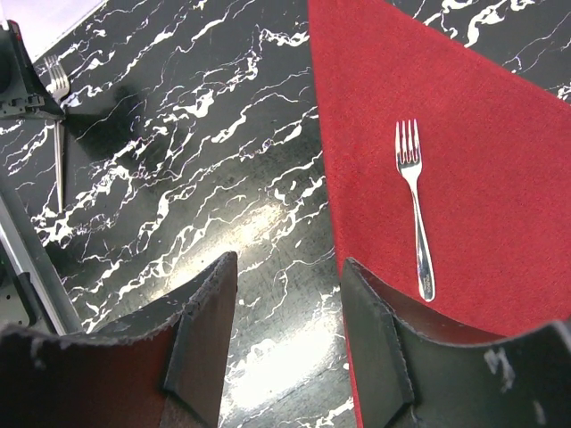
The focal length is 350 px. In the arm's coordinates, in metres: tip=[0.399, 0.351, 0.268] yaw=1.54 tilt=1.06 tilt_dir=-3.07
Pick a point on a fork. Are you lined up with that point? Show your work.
Fork: at (409, 160)
Going straight down, the gripper lands at: (328, 275)
Gap right in the picture: about 0.093 m
Gap up in the picture: about 0.126 m
Picture right, in the arm's axes = (cos(yaw), sin(yaw)) = (cos(1.54), sin(1.54)) = (0.031, 1.000)
Picture up, in the arm's axes = (-sin(yaw), cos(yaw)) = (-1.000, 0.031)
Move = gap right * picture right + gap up * picture up = 0.093 * (0.031, 1.000) + 0.126 * (-1.000, 0.031) = (-0.123, 0.097) m
Target = tip + move = (0.399, 0.351) + (-0.123, 0.097) = (0.276, 0.448) m
Length of the move = sqrt((-0.123)^2 + 0.097^2) = 0.157 m
Lined up (within 0.02 m)? 0.157 >= 0.02, so no
